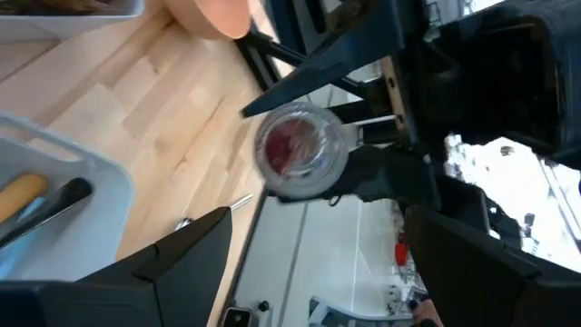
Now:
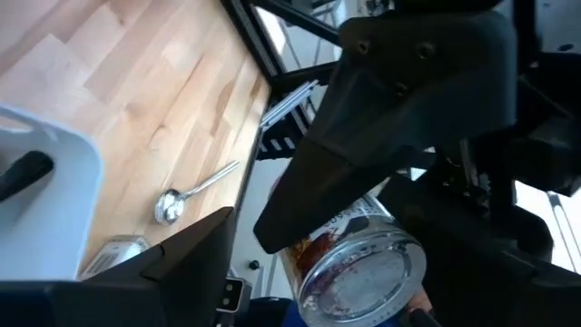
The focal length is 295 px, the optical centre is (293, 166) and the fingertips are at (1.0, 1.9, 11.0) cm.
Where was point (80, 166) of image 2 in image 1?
[113, 191]
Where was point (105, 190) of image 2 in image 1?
[131, 215]
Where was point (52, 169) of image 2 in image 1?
[91, 193]
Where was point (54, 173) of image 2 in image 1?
[93, 196]
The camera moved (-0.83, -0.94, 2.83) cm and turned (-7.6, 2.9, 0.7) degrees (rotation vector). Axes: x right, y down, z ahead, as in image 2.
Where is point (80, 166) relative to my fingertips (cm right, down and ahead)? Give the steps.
Same point in image 1: (113, 191)
Lens distortion: small, but the shift is too small to rely on once the turn is undone
Depth ≈ 20.7 cm
Right of the camera ≈ -15.1 cm
Down from the camera ≈ 0.0 cm
Offset = (right, down, depth) - fingertips = (-15.1, 0.0, 20.7) - (1.0, 1.9, 11.0) = (-16.1, -1.9, 9.7) cm
Between the fingers? no
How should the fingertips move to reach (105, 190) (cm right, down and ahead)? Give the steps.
Same point in image 1: (131, 215)
Lens distortion: small, but the shift is too small to rely on once the turn is undone
Depth ≈ 29.1 cm
Right of the camera ≈ -18.7 cm
Down from the camera ≈ 2.4 cm
Offset = (right, down, depth) - fingertips = (-18.7, 2.4, 29.1) - (1.0, 1.9, 11.0) = (-19.7, 0.5, 18.1) cm
Between the fingers? no
